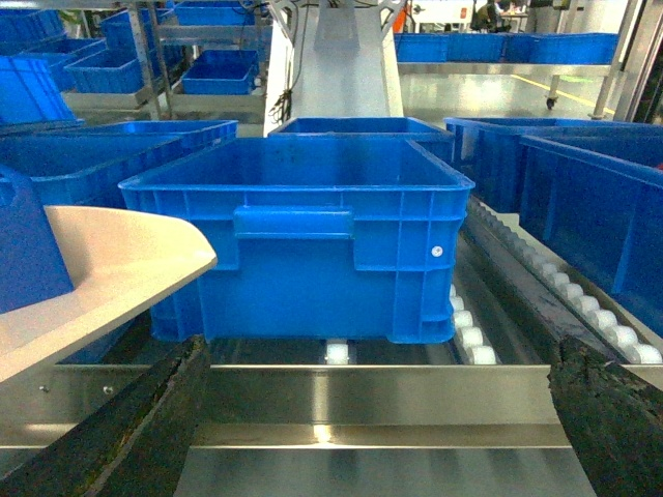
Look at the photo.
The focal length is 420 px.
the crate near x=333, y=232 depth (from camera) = 36.3 centimetres
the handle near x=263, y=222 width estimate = 2.8 centimetres
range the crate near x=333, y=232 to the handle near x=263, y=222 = 6.1 centimetres
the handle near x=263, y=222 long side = 10.2 centimetres
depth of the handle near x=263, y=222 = 36.0 centimetres
